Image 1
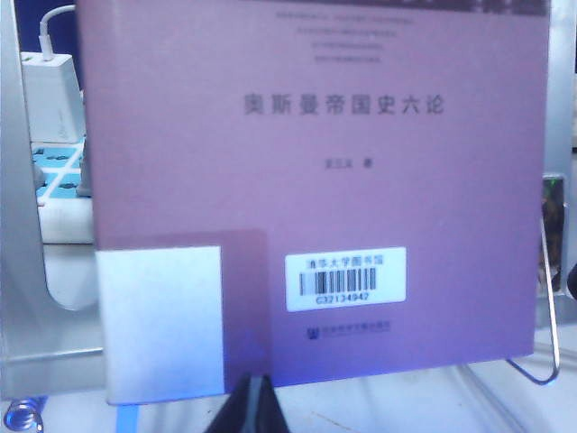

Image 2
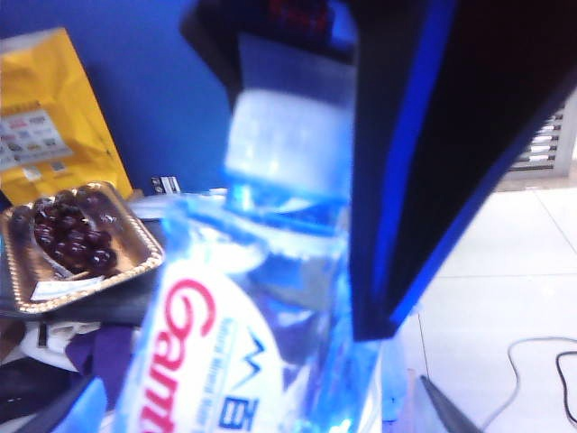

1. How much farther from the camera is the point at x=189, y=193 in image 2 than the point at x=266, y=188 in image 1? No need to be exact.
62 cm
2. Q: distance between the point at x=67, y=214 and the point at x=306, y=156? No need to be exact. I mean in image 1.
30 cm
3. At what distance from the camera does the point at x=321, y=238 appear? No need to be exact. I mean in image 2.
8 cm
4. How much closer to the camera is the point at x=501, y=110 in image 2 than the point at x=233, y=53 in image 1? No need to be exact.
5 cm
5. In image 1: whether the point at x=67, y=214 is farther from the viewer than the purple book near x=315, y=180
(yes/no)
yes
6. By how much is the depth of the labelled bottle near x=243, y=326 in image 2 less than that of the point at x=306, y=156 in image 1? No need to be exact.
6 cm
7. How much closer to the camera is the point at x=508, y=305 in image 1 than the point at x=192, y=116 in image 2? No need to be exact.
51 cm
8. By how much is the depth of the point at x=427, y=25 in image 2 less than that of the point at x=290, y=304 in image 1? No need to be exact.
7 cm
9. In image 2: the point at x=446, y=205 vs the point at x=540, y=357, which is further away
the point at x=540, y=357
